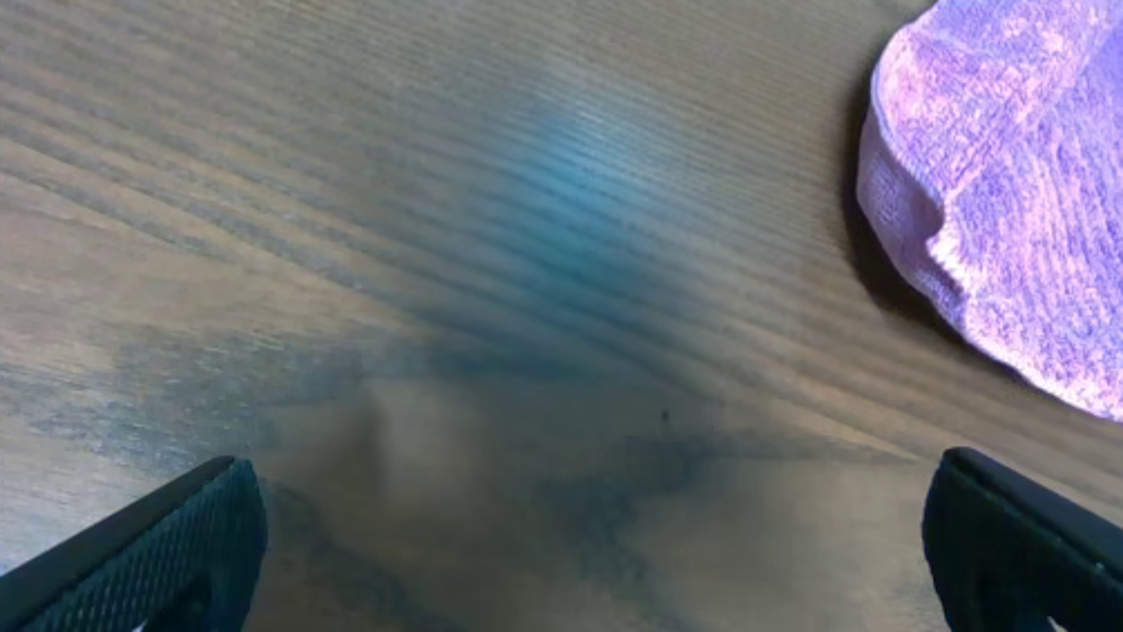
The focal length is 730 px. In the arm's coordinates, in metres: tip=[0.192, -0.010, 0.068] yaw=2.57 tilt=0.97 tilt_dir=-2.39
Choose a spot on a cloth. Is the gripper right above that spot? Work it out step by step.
Cloth: at (1074, 159)
Spot straight below the gripper: (455, 530)
Gap right in the picture ~ 0.227 m
Gap up in the picture ~ 0.140 m
Picture right, in the arm's axes = (cos(yaw), sin(yaw)) = (cos(2.57), sin(2.57)) = (-0.841, 0.541)
Picture up, in the arm's axes = (-sin(yaw), cos(yaw)) = (-0.541, -0.841)
Move = gap right * picture right + gap up * picture up = 0.227 * (-0.841, 0.541) + 0.140 * (-0.541, -0.841) = (-0.267, 0.005) m
New position = tip + move = (0.192, -0.010) + (-0.267, 0.005) = (-0.075, -0.005) m
Distance to move = sqrt((-0.267)**2 + 0.005**2) = 0.267 m
Lined up (within 0.02 m)? 0.267 >= 0.02, so no
